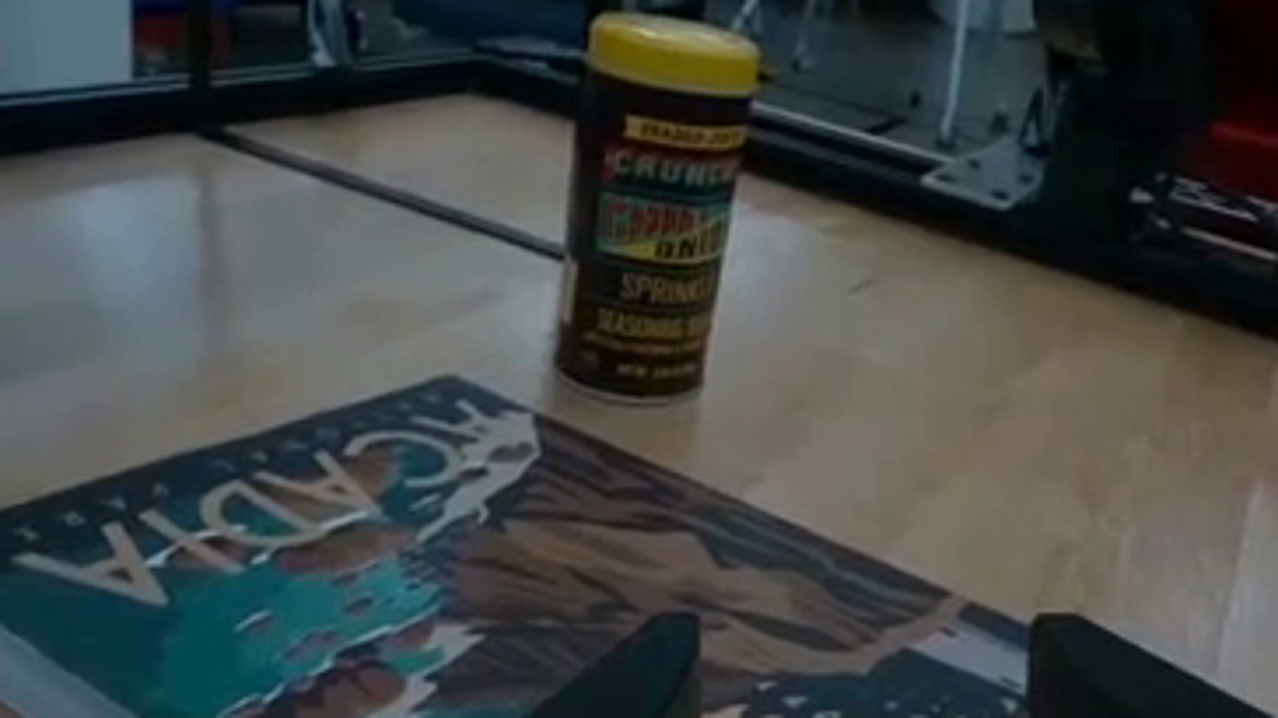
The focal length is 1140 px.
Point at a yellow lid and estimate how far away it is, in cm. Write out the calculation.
Pixel: (667, 54)
Edge pixels: (588, 41), (758, 66)
Apparent size = √((758 − 588)² + (66 − 41)²) = 172 px
Real size ≈ 4.8 cm
Distance from the camera = focal length × real size / apparent size = 1140 × 4.8 / 172 = 31.8 cm
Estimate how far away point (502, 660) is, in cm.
22.4
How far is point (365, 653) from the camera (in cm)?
21.5
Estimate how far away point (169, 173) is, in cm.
46.0
